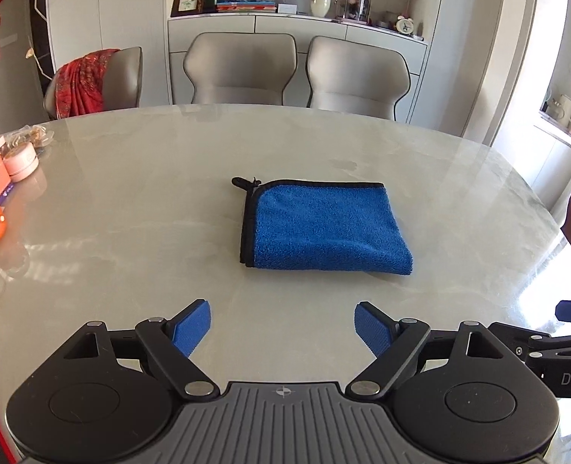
Operator: Compute the depth of the surface at (257, 204) in camera coordinates. (Unit: millimeters) Roughly is fine. Reply in plain English.
Robot: Approximately 361 millimetres.
Operator: Please report the distance between the lens and the red cloth at pixel (83, 82). (Unit: millimeters) Roughly is fine. Reply in plain English.
Robot: The red cloth at pixel (83, 82) sits about 744 millimetres away.
Operator: Could you check which is nearer to the camera, the surface at (400, 104) or the surface at (426, 141)? Reply in plain English.
Robot: Pretty sure it's the surface at (426, 141).
